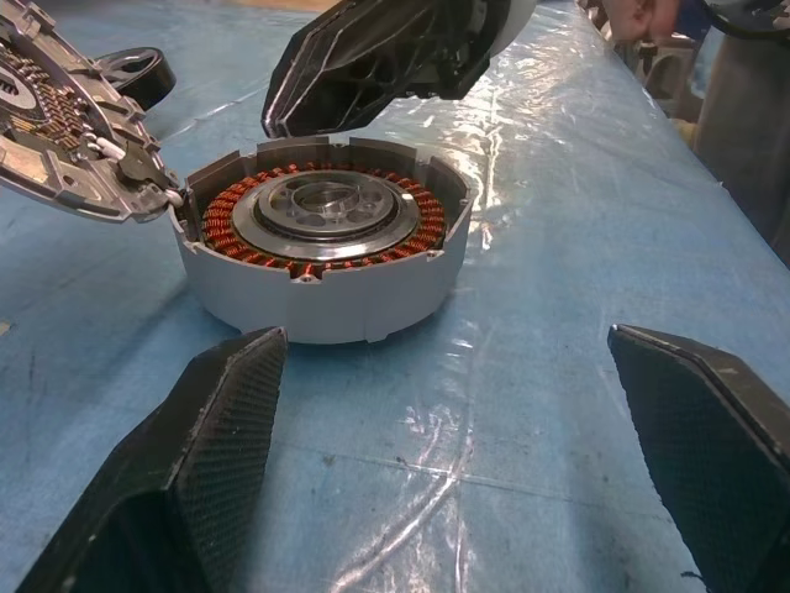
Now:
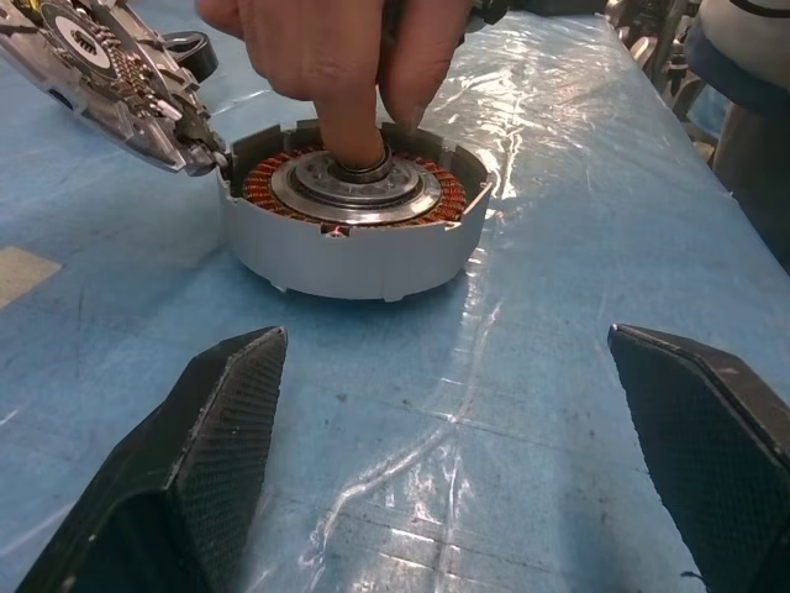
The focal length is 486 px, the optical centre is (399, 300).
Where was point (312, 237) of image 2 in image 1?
[282, 283]
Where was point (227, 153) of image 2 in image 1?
[182, 189]
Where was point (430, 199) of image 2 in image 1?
[407, 222]
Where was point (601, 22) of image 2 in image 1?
[571, 6]
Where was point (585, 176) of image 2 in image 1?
[571, 175]
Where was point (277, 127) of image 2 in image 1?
[236, 154]
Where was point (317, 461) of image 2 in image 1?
[305, 543]
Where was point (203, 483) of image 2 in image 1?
on the gripper
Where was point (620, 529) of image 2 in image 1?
out of view
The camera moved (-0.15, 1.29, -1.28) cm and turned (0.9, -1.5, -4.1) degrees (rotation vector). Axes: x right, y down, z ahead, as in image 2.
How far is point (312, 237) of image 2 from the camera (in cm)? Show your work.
In image 1: (282, 283)
Lens distortion: small
Without the rotation = (282, 283) rotated by (-0.9, 1.5, 4.1) degrees = (297, 283)
Shift in y = 283 - 237 = 46 px
Pixels from centre = 283 - 300 = -17 px
Depth = (focal length * move down - pixels from centre * move ahead) / shift = (486 * 1.29 - (-17) * (-1.28)) / 46 = (626.94 - 21.76) / 46 = 605.18 / 46 = 13.2 cm
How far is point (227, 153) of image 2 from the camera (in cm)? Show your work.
In image 1: (182, 189)
Lens distortion: small
Without the rotation = (182, 189) rotated by (-0.9, 1.5, 4.1) degrees = (206, 184)
Shift in y = 184 - 153 = 31 px
Pixels from centre = 184 - 300 = -116 px
Depth = (focal length * move down - pixels from centre * move ahead) / shift = (486 * 1.29 - (-116) * (-1.28)) / 31 = (626.94 - 148.48) / 31 = 478.46 / 31 = 15.4 cm
